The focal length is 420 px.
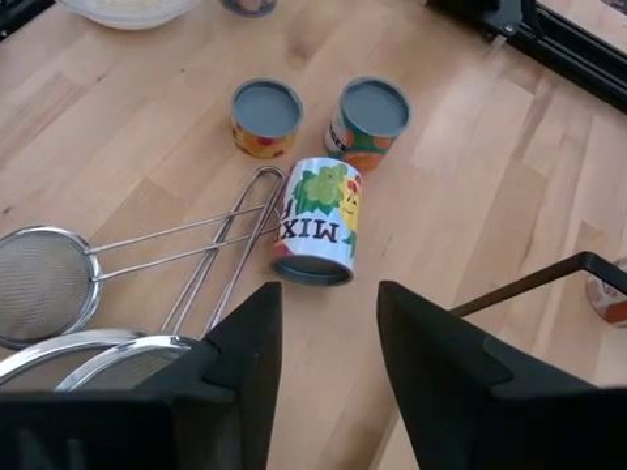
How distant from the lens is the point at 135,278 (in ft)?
1.042

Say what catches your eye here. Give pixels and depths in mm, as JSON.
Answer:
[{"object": "green-red-white labelled can", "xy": [319, 218], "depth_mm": 307}]

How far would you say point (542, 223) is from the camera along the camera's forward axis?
0.439m

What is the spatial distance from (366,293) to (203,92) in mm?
242

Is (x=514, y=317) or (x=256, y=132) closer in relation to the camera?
(x=256, y=132)

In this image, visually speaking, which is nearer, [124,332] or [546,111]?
[124,332]

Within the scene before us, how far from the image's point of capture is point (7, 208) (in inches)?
12.35

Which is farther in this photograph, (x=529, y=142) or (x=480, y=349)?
(x=529, y=142)

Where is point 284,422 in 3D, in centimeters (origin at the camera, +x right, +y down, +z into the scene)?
(-2.2, 13.6, 30.6)

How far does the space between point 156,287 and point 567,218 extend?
0.411 metres

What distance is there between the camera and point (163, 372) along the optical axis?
6.1 cm

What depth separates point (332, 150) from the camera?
40.0 centimetres

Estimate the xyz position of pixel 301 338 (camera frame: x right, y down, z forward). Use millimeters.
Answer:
(-10, 82, 333)

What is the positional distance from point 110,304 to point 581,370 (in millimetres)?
403

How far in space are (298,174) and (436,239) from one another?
15.3 centimetres

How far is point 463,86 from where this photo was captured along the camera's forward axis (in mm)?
489

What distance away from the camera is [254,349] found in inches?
2.67

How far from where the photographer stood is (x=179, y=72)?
40.1cm
